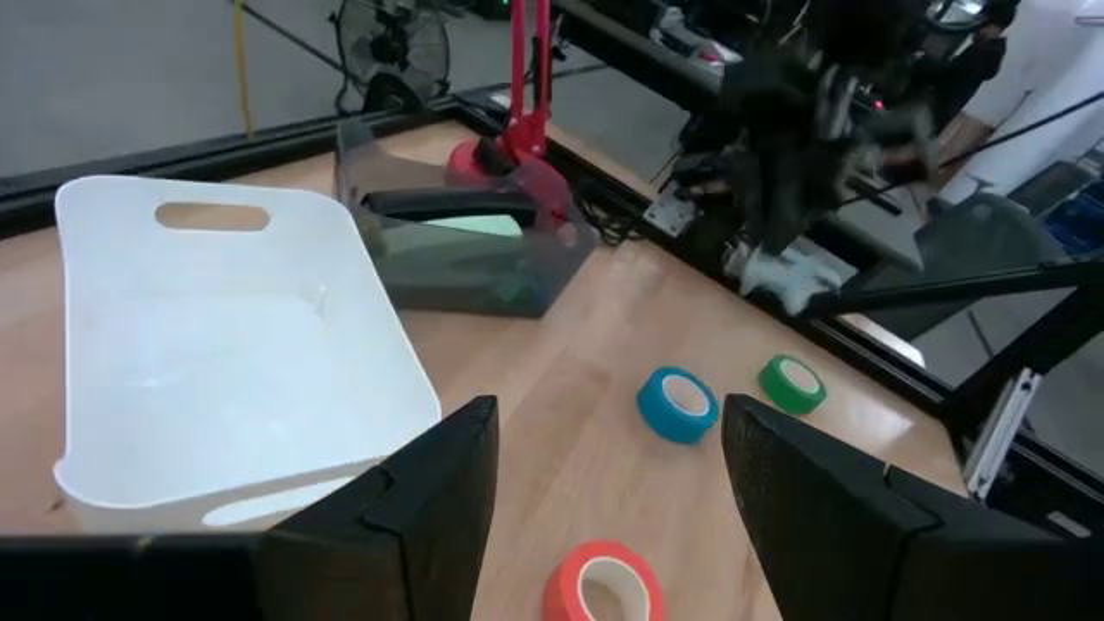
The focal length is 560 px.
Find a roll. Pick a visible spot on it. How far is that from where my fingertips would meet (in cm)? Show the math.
Where the fingertips would meet: at (608, 414), depth ~ 11.0 cm
Roll: at (599, 561), depth ~ 30.5 cm
Forward = object depth - fingertip depth = 30.5 - 11.0 = 19.5 cm
Right of the fingertips ~ 1.3 cm
Down from the fingertips ~ 11.5 cm
Straight-line distance = sqrt(forward**2 + right**2 + down**2) = sqrt(19.5**2 + 1.3**2 + 11.5**2) = 22.7 cm
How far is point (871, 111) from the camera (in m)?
0.36
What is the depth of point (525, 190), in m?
0.52
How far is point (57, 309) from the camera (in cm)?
31.1
